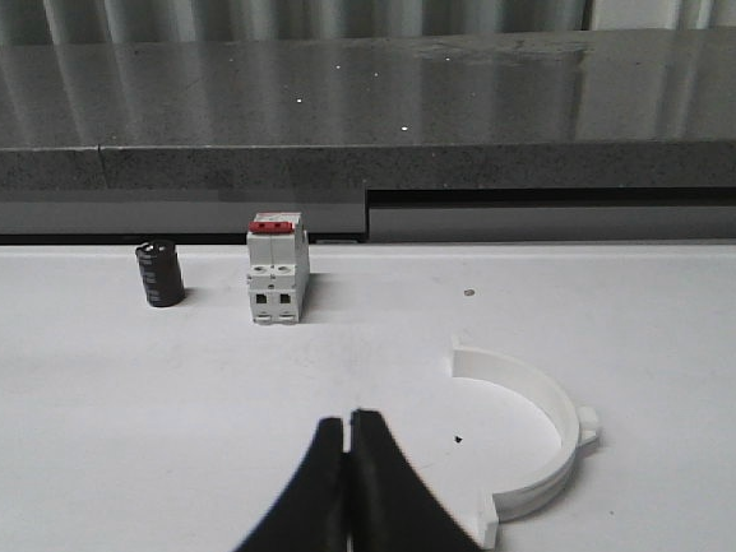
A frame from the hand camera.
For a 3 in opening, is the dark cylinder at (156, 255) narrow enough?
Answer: yes
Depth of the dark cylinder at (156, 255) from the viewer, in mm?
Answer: 475 mm
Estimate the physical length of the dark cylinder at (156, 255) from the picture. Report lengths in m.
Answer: 0.053 m
